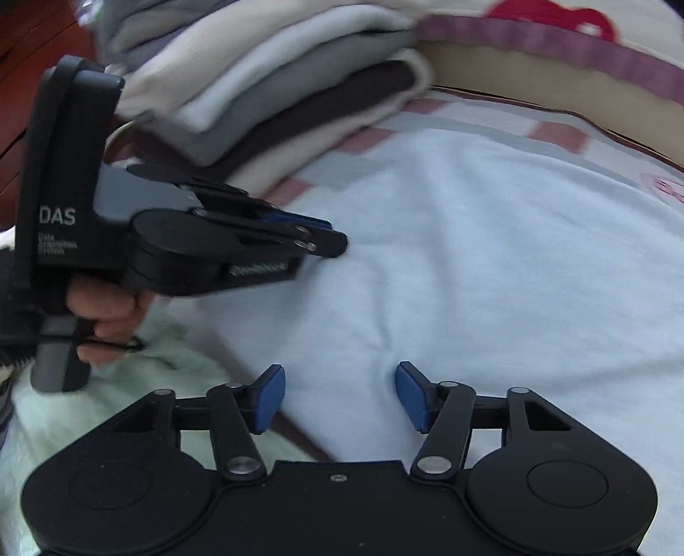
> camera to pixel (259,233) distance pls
150 mm
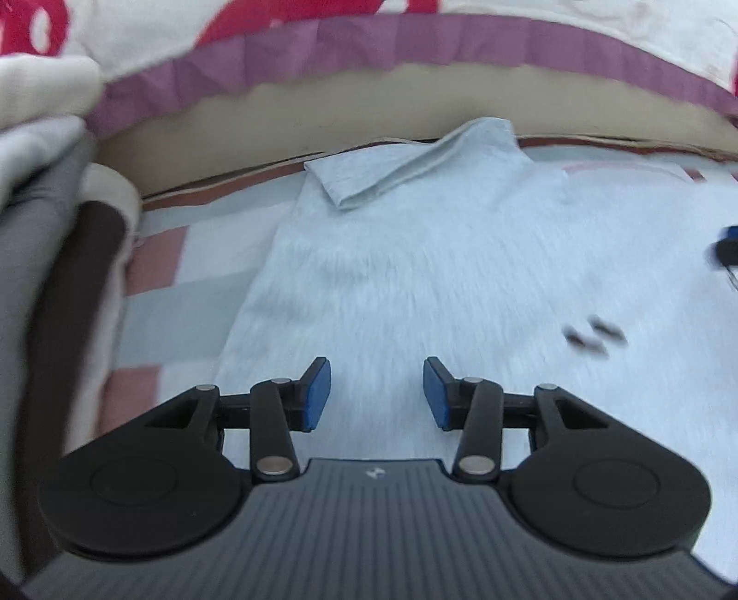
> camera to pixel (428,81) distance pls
246 mm
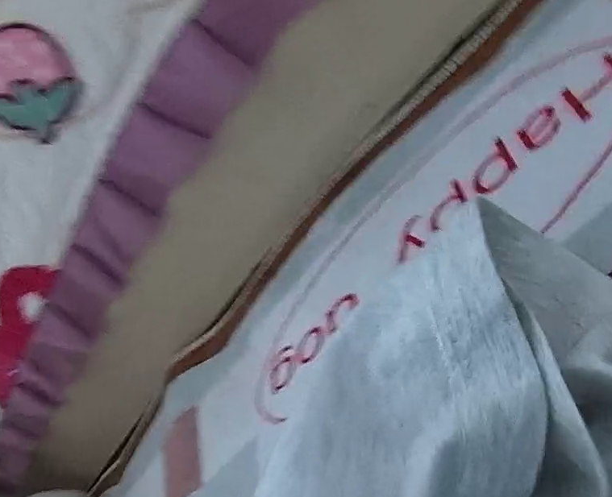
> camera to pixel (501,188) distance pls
241 mm
